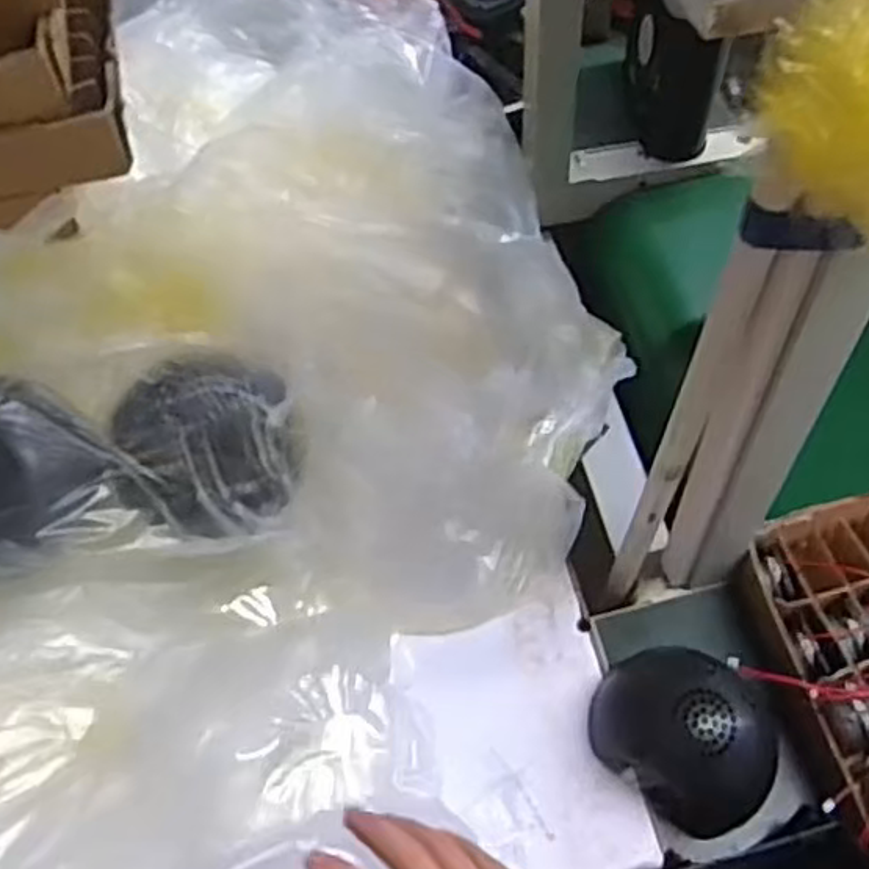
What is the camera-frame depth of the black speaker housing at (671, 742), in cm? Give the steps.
Opposite edges: (692, 648), (692, 838)
Real span parallel to the image plane ≈ 12.9 cm
Span in the image = 838 − 648 = 190 px
Focal length ≈ 980 px
Depth = focal length × real span ÷ span in the image = 980 × 12.9 ÷ 190 = 66.5 cm
